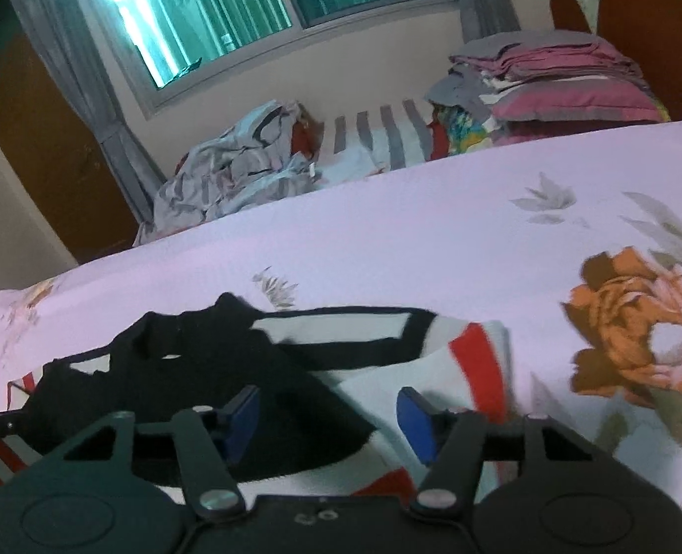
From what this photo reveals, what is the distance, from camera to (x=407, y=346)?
19.5 centimetres

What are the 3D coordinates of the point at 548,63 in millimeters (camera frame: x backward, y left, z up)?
(-610, -450, 473)

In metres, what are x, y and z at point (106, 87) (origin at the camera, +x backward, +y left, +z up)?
(-1.403, 1.163, 0.989)

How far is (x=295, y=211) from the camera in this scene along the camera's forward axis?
0.364 m

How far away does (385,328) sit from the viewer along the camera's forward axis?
21.0 centimetres

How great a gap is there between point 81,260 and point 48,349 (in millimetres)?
2296

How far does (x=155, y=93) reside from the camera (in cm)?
152.6

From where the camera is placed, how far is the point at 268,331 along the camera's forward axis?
244 millimetres

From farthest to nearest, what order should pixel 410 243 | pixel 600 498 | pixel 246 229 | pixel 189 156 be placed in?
pixel 189 156, pixel 246 229, pixel 410 243, pixel 600 498

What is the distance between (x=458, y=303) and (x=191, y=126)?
1784 millimetres

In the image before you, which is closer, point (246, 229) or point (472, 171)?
point (472, 171)

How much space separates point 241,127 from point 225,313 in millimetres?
1226

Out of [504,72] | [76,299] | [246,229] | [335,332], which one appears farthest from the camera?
[504,72]

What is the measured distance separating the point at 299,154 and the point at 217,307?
959 mm

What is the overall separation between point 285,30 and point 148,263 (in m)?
1.465

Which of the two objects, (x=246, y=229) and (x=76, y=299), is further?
(x=76, y=299)

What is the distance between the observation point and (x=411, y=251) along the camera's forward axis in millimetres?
264

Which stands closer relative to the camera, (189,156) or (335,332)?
(335,332)

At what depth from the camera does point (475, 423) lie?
0.083m

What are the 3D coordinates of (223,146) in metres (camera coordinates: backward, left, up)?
(-1.204, 0.408, 0.469)

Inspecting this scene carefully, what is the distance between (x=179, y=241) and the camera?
0.415m

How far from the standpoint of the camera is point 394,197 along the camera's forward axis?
1.060 feet

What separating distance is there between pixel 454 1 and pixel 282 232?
1.577 m
